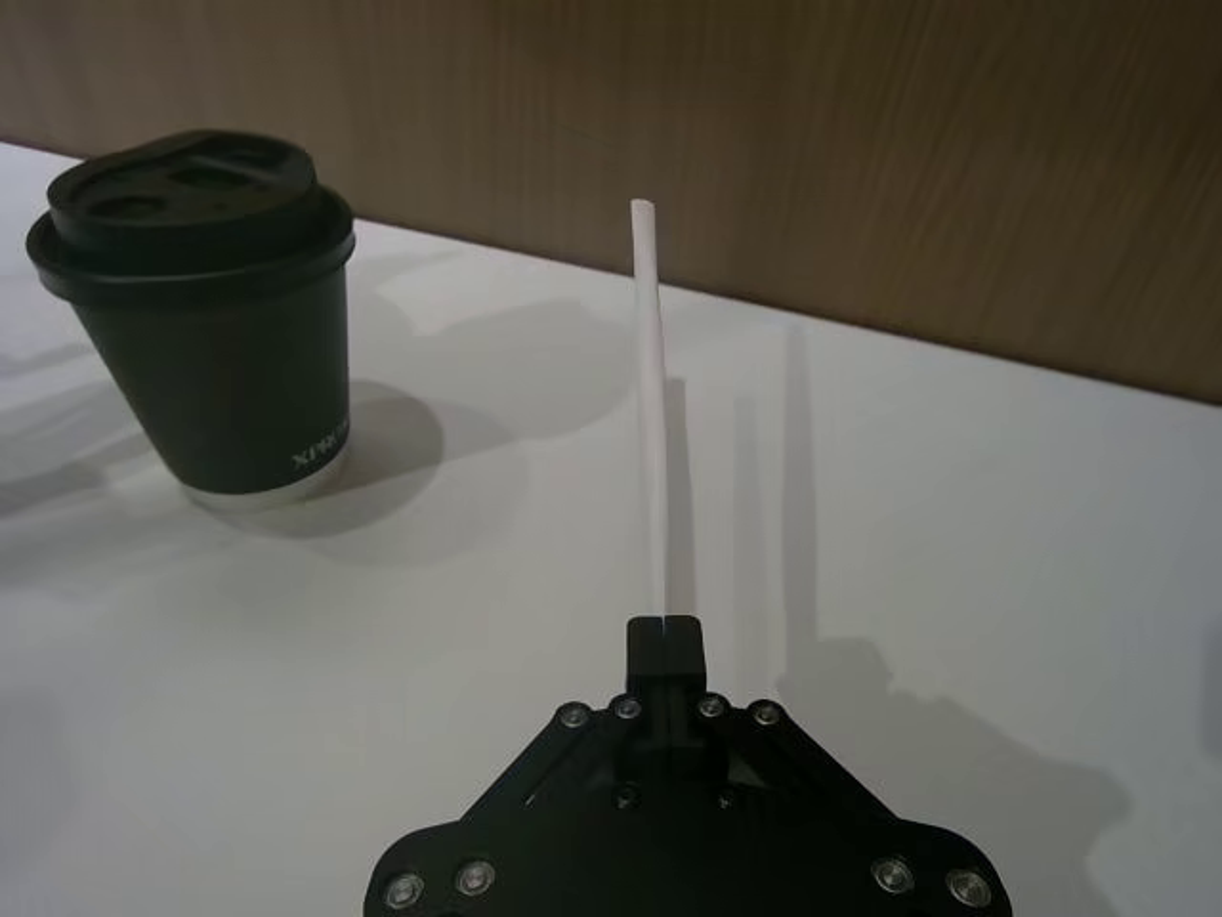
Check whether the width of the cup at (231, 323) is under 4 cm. No.
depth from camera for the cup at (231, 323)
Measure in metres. Close to 0.208 m.
